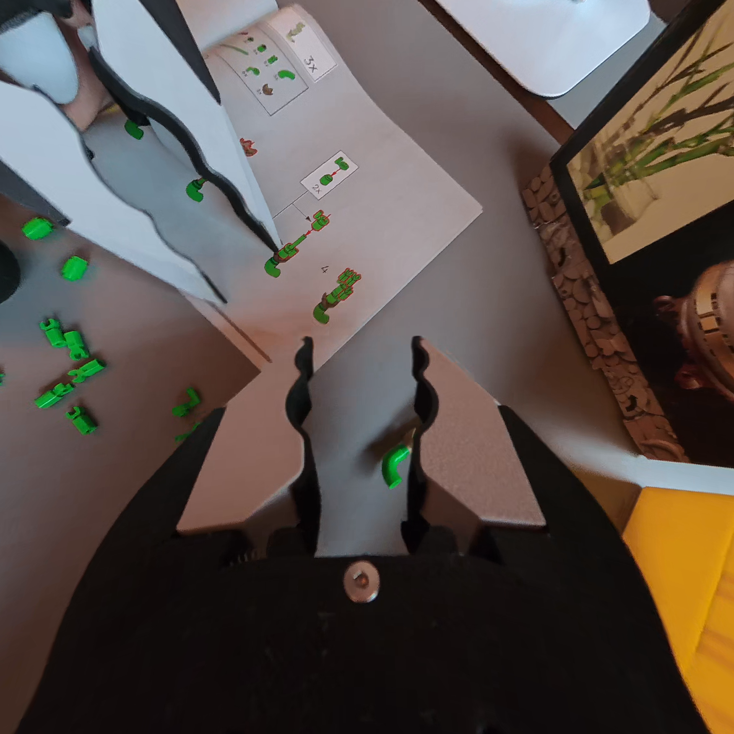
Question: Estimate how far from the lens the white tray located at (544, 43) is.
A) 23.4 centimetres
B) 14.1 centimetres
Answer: A

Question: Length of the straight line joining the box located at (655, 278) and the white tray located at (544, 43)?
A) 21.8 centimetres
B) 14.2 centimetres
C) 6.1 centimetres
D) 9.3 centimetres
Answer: A

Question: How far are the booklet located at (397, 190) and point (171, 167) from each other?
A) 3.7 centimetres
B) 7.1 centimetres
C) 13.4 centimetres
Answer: C

